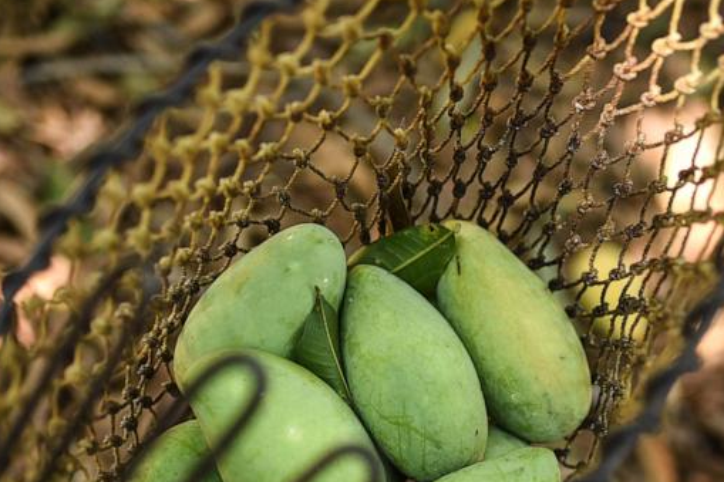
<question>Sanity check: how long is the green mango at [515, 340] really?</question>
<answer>13 cm</answer>
